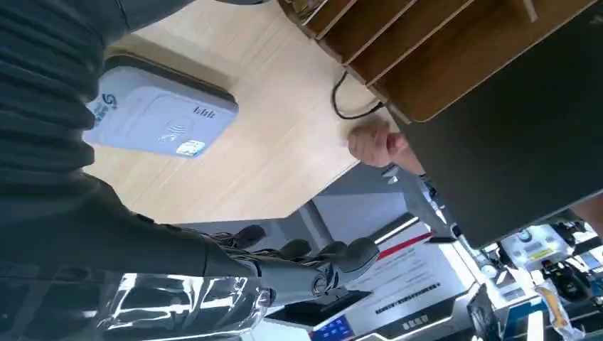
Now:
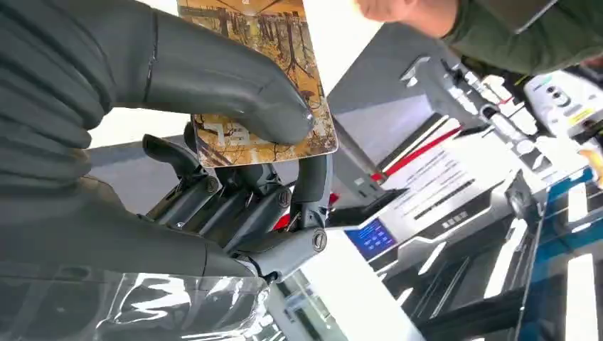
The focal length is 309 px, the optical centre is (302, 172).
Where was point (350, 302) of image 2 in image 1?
out of view
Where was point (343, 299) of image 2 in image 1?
out of view
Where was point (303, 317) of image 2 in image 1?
out of view
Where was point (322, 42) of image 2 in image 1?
[310, 164]
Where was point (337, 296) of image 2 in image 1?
out of view
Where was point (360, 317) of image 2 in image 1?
out of view
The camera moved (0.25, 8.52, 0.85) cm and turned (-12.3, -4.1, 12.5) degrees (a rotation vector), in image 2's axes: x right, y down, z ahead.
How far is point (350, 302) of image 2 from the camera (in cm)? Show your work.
Same point in image 1: out of view, so can't triangulate
Depth by eye ≈ 386.1 cm
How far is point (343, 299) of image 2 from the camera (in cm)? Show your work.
Same point in image 1: out of view, so can't triangulate
Depth by eye ≈ 381.1 cm
